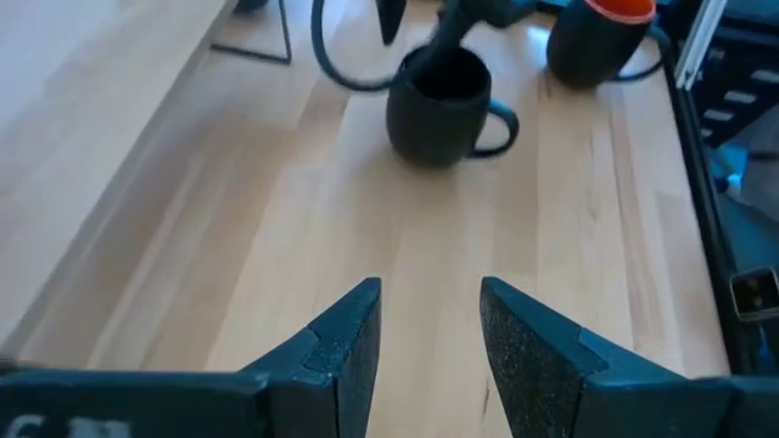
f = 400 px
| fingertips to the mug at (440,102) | 27.9 cm |
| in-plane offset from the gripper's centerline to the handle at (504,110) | 11.2 cm to the right; 2.5 cm up |
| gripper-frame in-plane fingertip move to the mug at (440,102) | 3.1 cm to the right; 3.6 cm up |
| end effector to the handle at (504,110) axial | 35.7 cm |
